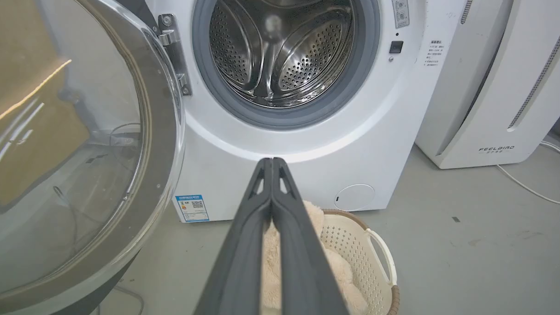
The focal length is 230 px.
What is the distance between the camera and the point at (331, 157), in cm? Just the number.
54.1
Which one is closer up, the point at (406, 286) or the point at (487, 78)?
point at (406, 286)
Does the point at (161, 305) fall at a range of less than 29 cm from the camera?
no
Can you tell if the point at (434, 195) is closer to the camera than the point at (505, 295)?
no
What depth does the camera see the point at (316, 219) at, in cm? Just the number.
48.0
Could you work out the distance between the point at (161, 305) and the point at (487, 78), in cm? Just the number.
105.9
